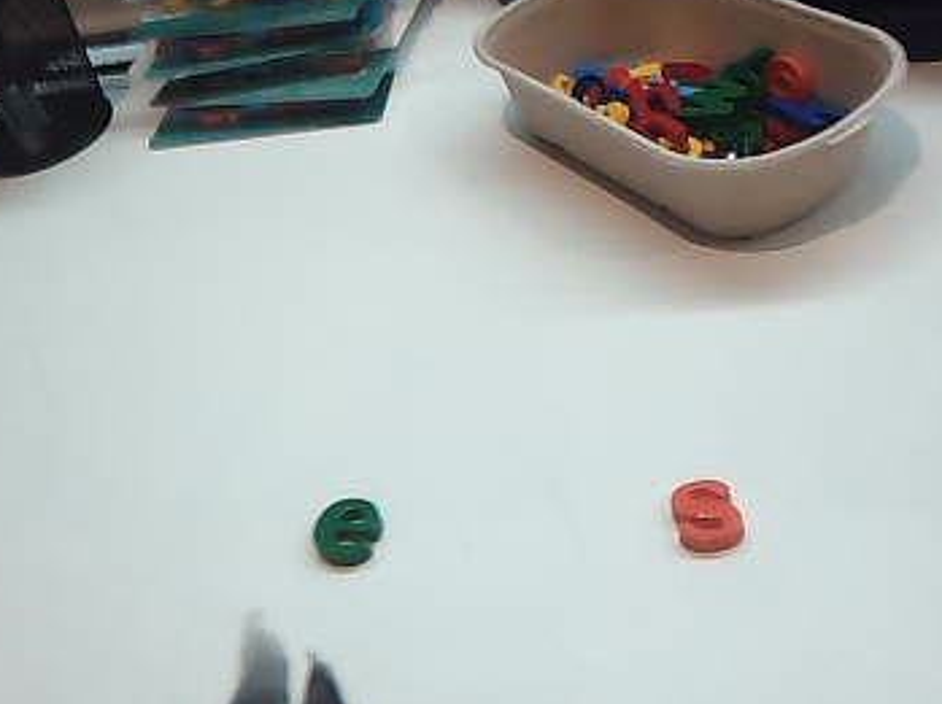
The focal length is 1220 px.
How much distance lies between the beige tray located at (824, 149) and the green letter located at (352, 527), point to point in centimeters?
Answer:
Roughly 21.7 cm
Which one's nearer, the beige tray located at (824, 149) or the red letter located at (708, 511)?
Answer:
The red letter
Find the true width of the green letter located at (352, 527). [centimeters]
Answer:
Roughly 2.3 cm
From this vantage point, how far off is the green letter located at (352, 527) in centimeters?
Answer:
Roughly 40.2 cm
